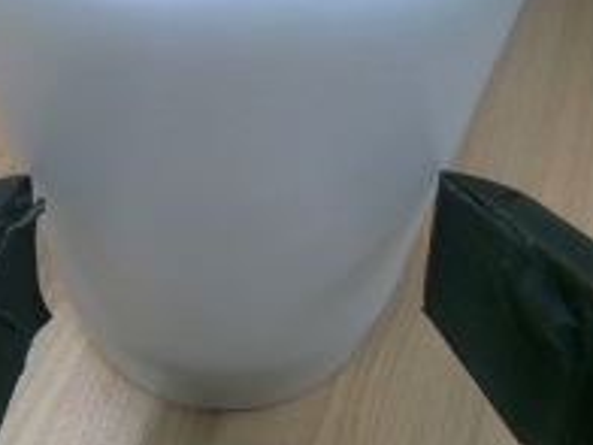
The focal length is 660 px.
<question>Where along the depth axis is the spot at (155, 77), counting from the camera? Measure in meters. A rough figure will do.</question>
<answer>0.06 m</answer>
<question>How much distance lies between the spot at (155, 110) and the spot at (431, 146), point to point? Measure in meters. A rough figure will do.</question>
<answer>0.04 m</answer>
<question>Estimate the true distance between the spot at (225, 225) and the spot at (173, 301). Measure in meters. A rough figure will do.</question>
<answer>0.02 m</answer>
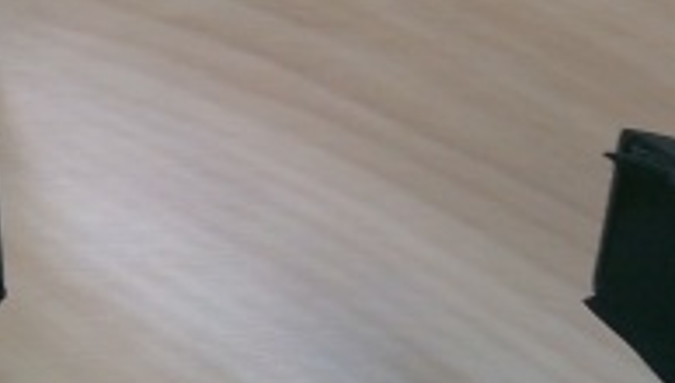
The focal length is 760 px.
<question>Where along the depth axis is the spot at (356, 241), counting from the camera? Measure in meters. A rough figure will do.</question>
<answer>0.17 m</answer>
<question>How much distance lies between the spot at (457, 102) and the spot at (161, 172), point to point? Measure in meters. A rough figure will do.</question>
<answer>0.07 m</answer>
<question>Estimate the true distance between the spot at (628, 241) and the spot at (415, 29). Measure in meters. A rough figure will do.</question>
<answer>0.11 m</answer>
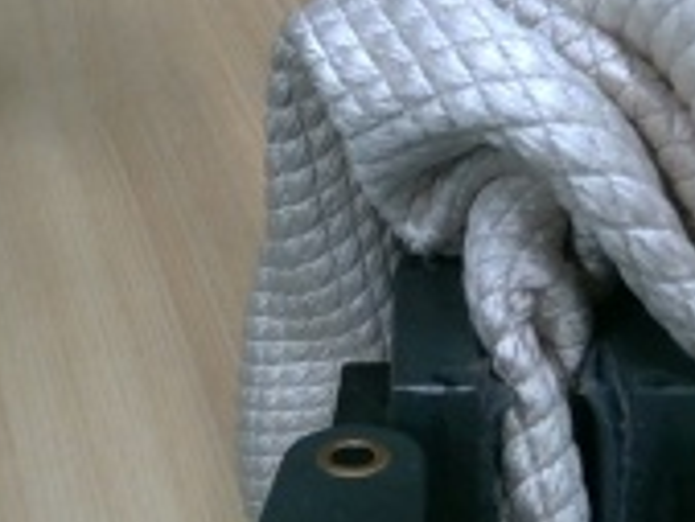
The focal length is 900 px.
<question>Where along the depth axis is the spot at (150, 129), counting from the camera? Measure in meters. A rough figure will do.</question>
<answer>0.25 m</answer>
<question>How much distance lies between the spot at (458, 6) and the spot at (39, 450), point to point? Measure in meters. A rough figure will do.</question>
<answer>0.16 m</answer>
<question>Estimate the true distance between the spot at (664, 367) and the spot at (18, 487). Measure in meters. A rough figure will do.</question>
<answer>0.16 m</answer>
